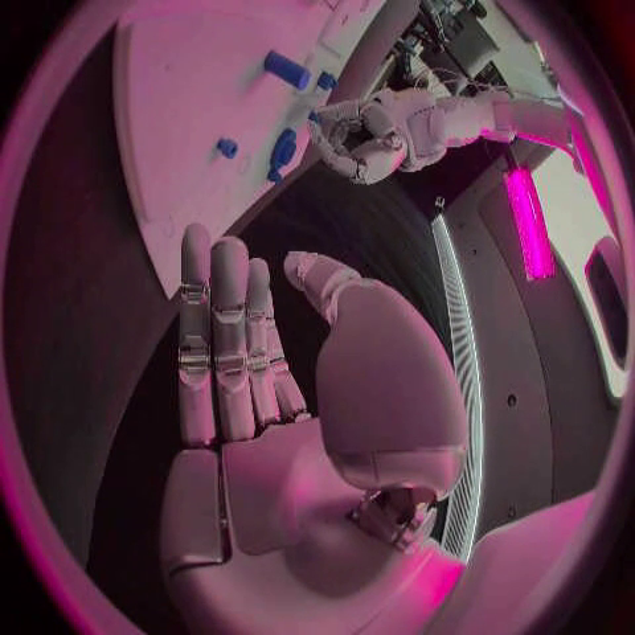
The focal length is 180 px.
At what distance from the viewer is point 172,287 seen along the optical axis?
0.604 feet

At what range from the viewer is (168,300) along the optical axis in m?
0.200

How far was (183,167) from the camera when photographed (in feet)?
0.330

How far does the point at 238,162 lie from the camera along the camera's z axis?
0.172 meters

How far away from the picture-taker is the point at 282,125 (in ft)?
0.666

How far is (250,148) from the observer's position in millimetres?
176

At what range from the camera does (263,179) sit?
0.271 meters

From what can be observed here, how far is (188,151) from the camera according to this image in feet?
0.313

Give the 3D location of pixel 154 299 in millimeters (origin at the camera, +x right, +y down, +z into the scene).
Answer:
(-189, -17, 162)

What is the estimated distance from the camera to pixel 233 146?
0.119 m

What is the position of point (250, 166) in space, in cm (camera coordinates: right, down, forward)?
(-8.5, -16.7, 20.3)

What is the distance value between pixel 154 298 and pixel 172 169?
0.424 feet

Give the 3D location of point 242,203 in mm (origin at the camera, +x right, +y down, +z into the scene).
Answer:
(-113, -148, 253)
